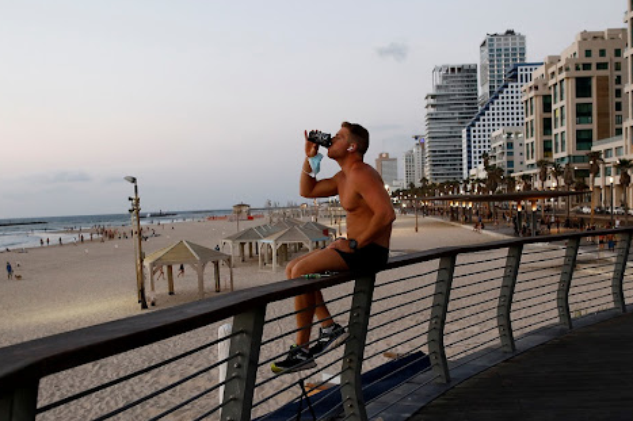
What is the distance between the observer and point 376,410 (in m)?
4.16

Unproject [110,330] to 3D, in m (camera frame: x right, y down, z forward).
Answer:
(-0.61, 0.36, 1.87)

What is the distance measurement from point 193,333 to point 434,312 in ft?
42.9

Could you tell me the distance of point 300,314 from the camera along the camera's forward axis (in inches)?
155

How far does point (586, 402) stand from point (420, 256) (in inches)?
60.0

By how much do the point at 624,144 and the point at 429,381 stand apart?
71621 mm

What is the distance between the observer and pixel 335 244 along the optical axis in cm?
396

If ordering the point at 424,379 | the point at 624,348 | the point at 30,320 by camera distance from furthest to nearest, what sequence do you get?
1. the point at 30,320
2. the point at 624,348
3. the point at 424,379

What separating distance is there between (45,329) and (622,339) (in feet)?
56.5

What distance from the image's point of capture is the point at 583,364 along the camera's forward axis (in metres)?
5.26

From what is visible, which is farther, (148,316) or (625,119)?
(625,119)

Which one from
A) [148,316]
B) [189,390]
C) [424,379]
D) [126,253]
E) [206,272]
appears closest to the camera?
[148,316]

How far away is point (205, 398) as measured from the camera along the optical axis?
10.7 metres

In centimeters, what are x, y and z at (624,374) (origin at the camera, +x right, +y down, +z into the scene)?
(241, 128, 494)

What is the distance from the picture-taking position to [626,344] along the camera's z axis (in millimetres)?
6011

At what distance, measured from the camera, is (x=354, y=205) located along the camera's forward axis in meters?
4.10

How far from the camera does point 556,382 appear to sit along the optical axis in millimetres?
4753

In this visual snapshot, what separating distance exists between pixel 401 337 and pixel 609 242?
23.5 m

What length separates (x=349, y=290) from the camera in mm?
22845

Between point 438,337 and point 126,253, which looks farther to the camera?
point 126,253

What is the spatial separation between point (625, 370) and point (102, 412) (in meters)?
8.38

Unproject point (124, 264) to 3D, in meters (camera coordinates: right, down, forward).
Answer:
(-12.52, 3.56, 41.62)
